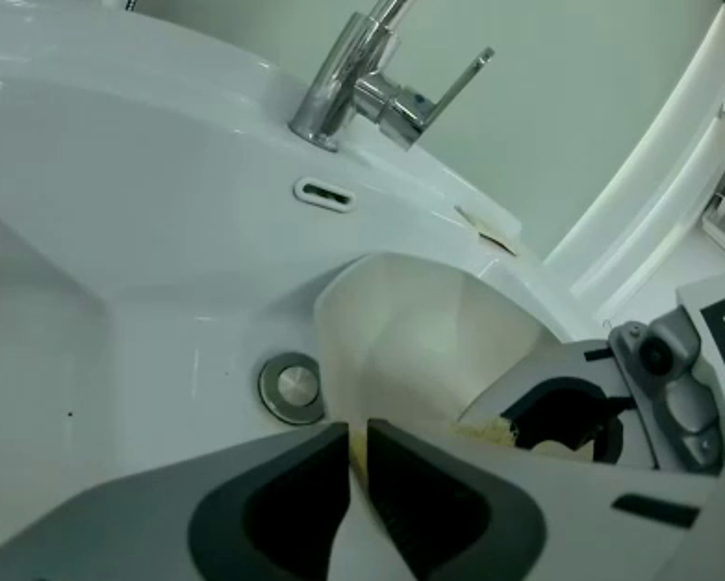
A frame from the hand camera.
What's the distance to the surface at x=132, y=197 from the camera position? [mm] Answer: roughly 134 mm
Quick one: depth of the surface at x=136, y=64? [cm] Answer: roughly 13.5 cm
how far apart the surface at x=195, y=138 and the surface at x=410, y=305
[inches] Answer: roughly 9.9 in
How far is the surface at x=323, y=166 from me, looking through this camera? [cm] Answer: roughly 19.0 cm
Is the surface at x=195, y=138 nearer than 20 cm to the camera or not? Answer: yep
